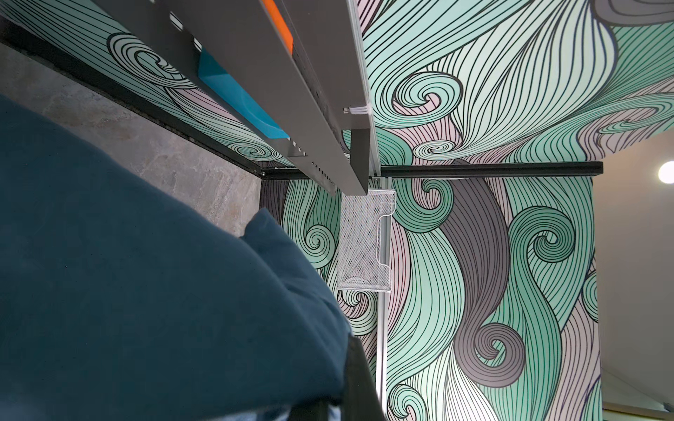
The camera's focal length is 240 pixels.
The range from the camera to the surface at 455,105 is 0.403m.
The estimated distance from the surface at 517,404 to the surface at 367,276 is 0.498m.
In camera coordinates, the surface at 55,81 has a depth of 0.314m.
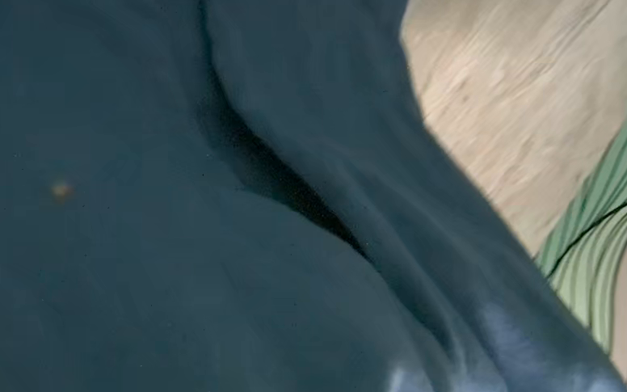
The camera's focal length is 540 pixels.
The range from the camera to the surface at 565,169 is 0.586m.
The estimated distance from the surface at 565,169 to the surface at 602,196 is 0.160m.
In camera coordinates, the surface at 561,28 has a depth of 0.397m.
